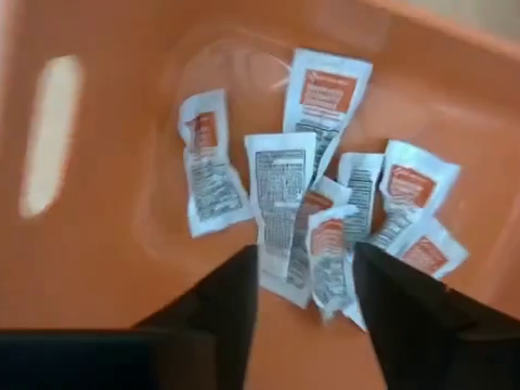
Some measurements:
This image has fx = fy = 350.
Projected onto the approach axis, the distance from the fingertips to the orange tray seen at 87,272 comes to 0.019 m.
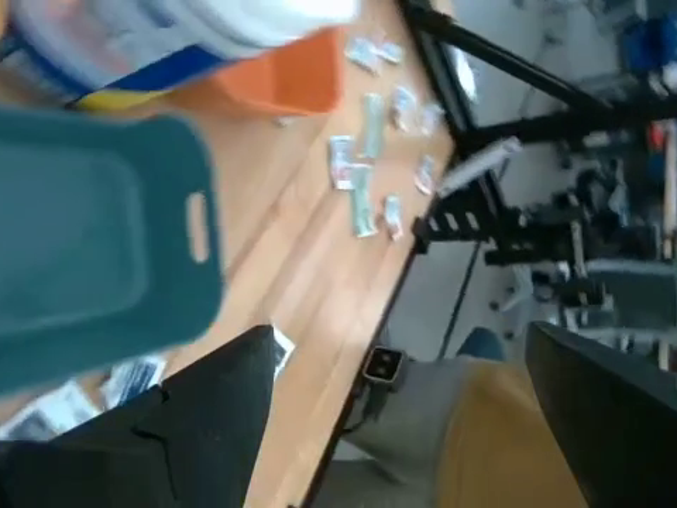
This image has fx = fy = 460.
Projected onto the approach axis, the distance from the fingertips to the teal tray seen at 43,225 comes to 0.174 m.
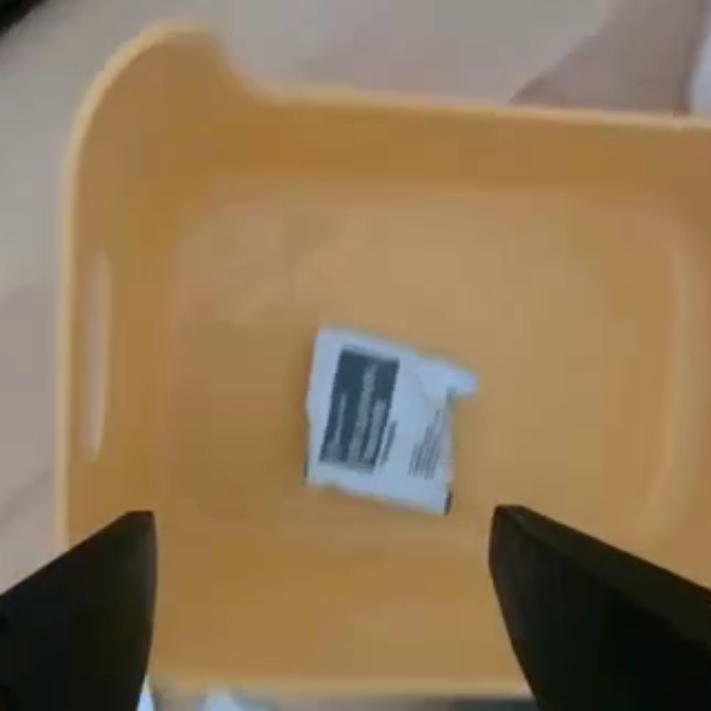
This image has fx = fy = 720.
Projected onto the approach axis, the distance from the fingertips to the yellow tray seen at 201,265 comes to 0.128 m.
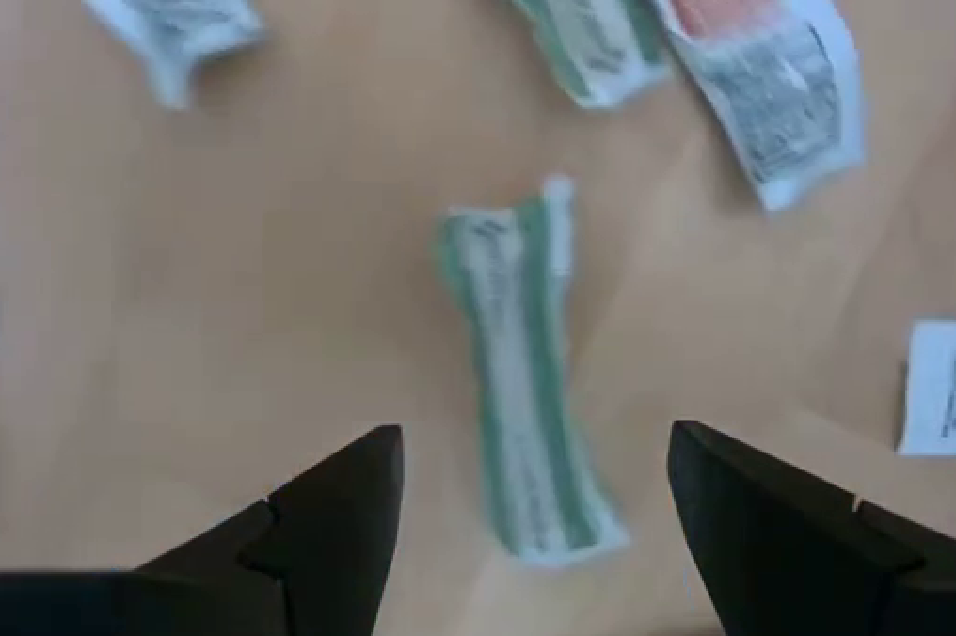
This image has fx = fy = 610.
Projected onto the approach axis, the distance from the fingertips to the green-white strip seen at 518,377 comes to 0.030 m.
